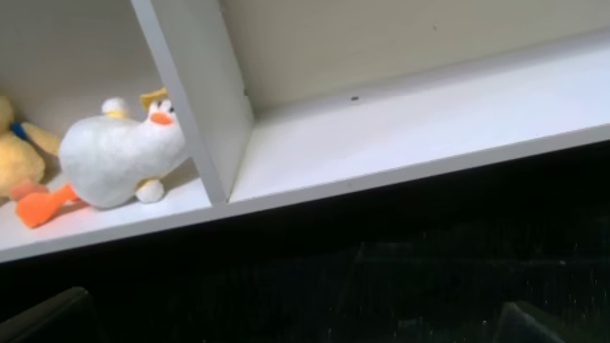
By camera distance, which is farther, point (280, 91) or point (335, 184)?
point (280, 91)

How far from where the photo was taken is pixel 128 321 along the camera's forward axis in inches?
14.64

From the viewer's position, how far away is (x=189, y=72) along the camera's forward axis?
303 millimetres

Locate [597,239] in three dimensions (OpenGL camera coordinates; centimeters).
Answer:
(21.6, -5.0, -31.8)

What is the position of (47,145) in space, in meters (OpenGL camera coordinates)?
(-0.267, 0.027, -0.443)

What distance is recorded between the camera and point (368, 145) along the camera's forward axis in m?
0.351

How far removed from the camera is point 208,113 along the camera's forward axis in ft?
1.055

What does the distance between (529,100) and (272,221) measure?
257mm

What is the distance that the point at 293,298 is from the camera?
1.130 ft

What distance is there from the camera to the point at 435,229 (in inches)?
14.53

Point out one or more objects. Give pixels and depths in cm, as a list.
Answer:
- divider (192,72): 30.8 cm

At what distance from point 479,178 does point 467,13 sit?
17.2cm

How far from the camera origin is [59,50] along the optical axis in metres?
0.415

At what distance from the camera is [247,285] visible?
37.0cm

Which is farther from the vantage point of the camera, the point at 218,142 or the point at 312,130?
the point at 312,130

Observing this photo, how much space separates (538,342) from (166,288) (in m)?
0.364

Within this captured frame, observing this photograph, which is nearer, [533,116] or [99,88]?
[533,116]

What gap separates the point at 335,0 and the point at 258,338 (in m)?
0.322
